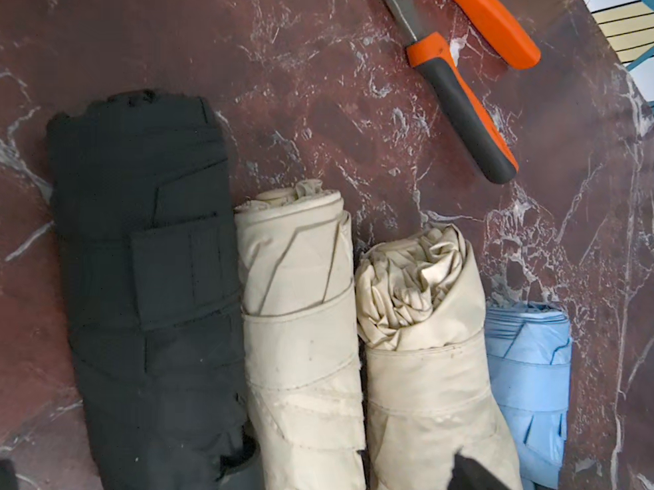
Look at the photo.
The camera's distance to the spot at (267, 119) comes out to 223 millimetres.
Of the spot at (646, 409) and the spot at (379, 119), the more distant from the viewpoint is the spot at (646, 409).
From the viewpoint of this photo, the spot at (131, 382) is 140 millimetres away.
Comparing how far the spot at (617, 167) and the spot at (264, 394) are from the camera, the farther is the spot at (617, 167).
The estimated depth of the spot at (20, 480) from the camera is 148 millimetres.
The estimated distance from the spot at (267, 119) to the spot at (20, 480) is 181 millimetres.
